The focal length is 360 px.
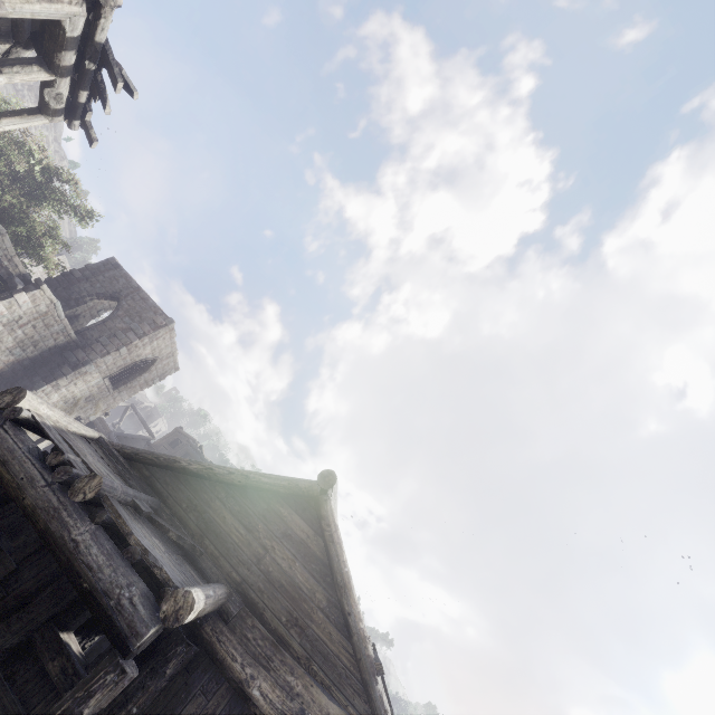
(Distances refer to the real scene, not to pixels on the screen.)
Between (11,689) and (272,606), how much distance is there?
3813 millimetres

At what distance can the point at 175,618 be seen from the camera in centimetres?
457

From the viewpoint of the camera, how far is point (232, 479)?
25.6 feet

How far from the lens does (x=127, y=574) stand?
15.9 feet

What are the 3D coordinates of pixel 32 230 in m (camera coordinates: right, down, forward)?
(-15.40, -6.02, 16.97)

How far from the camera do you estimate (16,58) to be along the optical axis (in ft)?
27.0

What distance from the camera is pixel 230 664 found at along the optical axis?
19.6 feet

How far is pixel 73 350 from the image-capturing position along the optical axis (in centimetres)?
1873

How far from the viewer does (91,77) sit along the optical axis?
9023mm

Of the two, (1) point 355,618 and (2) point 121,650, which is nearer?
(2) point 121,650

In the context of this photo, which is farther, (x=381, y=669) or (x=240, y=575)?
(x=240, y=575)

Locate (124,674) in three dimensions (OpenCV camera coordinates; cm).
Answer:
(-274, 373, 421)

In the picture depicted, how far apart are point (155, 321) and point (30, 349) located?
5.75 m

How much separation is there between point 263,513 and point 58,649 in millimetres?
3578

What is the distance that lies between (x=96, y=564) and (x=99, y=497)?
1030mm

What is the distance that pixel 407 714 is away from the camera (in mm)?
60594

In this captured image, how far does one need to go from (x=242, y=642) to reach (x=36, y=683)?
299 cm

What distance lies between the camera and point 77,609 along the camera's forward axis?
6031 millimetres

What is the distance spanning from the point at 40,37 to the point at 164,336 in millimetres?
14525

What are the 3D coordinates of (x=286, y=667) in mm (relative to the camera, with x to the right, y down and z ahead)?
(-1225, 5352, 6172)

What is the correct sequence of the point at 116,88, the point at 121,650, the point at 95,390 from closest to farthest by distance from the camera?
1. the point at 121,650
2. the point at 116,88
3. the point at 95,390

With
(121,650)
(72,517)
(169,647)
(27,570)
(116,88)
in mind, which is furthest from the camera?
(116,88)

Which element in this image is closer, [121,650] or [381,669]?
[121,650]
